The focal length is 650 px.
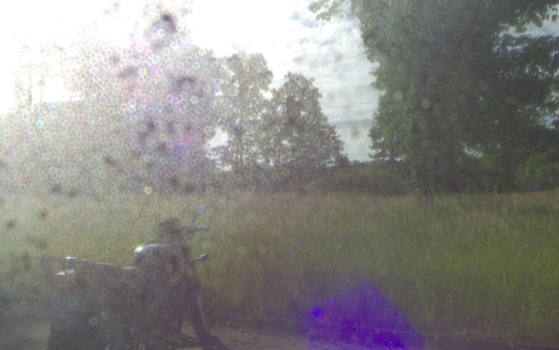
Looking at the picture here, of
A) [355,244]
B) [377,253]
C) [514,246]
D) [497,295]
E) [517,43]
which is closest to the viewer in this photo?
[497,295]

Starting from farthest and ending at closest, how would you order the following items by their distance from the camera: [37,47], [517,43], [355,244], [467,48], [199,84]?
[199,84]
[37,47]
[517,43]
[467,48]
[355,244]

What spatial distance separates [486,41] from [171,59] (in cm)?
4384

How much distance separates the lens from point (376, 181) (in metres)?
75.7

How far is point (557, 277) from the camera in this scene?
6556 millimetres

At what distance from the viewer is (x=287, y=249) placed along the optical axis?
763 cm

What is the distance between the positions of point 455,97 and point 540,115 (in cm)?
507

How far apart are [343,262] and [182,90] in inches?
2018

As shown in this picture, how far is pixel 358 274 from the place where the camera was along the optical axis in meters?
7.08

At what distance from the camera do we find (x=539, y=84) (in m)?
24.4

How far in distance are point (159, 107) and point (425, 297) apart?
5740cm

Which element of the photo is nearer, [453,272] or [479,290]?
[479,290]

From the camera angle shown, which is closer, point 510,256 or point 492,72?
point 510,256

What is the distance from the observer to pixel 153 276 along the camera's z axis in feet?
17.9

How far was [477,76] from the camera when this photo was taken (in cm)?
2053

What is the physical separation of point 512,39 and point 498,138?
4.19 m

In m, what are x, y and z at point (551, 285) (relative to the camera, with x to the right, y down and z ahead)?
(2.61, 1.03, 6.40)

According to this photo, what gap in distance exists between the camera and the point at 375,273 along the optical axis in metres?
6.97

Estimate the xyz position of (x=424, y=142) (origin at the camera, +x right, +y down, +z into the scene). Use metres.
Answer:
(4.63, -1.02, 21.13)

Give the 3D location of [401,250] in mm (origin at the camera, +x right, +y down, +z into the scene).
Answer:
(1324, 802, 7173)

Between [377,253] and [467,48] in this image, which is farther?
[467,48]

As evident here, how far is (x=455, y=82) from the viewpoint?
21.3 meters

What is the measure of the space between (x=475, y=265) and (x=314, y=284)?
5.60ft
